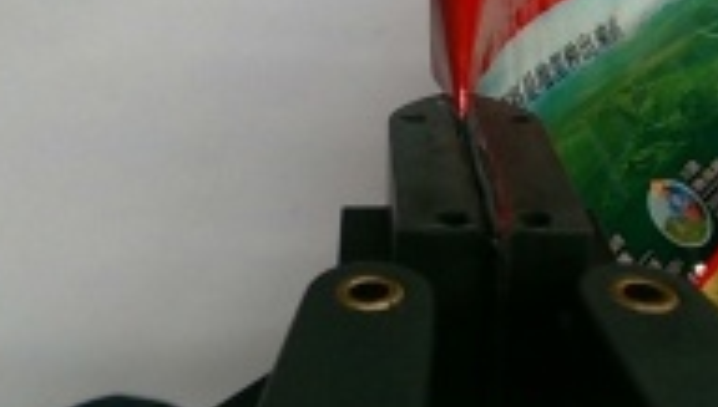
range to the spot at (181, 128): 184 millimetres.
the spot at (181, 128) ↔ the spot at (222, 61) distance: 25 millimetres.
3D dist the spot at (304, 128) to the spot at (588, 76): 68 millimetres.
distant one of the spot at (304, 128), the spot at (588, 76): The spot at (304, 128).
